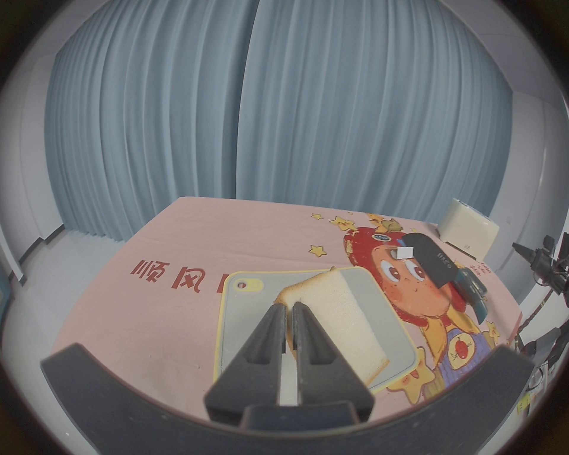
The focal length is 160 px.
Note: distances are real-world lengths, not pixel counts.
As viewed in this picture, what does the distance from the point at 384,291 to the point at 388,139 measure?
3.408 ft

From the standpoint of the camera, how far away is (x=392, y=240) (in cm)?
39.6

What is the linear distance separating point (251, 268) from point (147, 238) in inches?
10.03

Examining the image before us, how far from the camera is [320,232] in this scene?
38.4 centimetres

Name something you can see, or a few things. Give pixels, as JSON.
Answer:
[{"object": "board", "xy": [243, 338]}]

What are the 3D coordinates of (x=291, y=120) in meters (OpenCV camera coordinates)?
(0.040, -0.624, 0.788)

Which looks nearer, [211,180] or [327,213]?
[327,213]

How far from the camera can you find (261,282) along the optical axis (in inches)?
9.12

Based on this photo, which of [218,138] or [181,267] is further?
[218,138]

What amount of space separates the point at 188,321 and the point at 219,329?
4.3 centimetres

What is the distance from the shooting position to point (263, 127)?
31.14 inches

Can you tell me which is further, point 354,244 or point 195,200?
point 195,200

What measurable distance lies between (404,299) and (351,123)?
932 millimetres

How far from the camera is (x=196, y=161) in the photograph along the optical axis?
2.778 feet

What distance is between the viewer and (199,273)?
22.9 cm

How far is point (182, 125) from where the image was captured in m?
0.737

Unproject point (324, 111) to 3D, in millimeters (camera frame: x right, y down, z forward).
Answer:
(225, -657, 732)

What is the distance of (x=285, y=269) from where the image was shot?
0.265 meters
